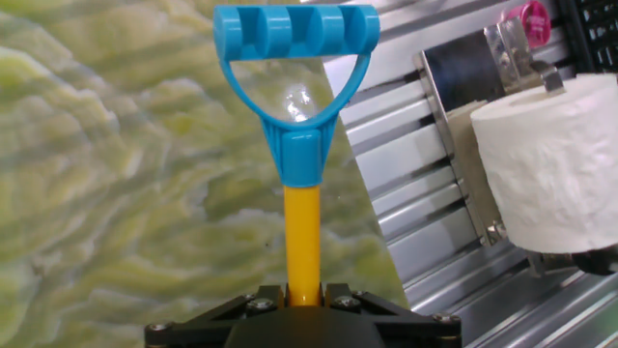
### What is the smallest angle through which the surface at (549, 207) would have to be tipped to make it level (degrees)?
about 64 deg

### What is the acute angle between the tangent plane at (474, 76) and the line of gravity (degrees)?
about 89 deg

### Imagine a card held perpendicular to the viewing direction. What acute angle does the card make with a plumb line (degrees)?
about 71 deg

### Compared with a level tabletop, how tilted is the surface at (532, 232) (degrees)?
about 86 deg

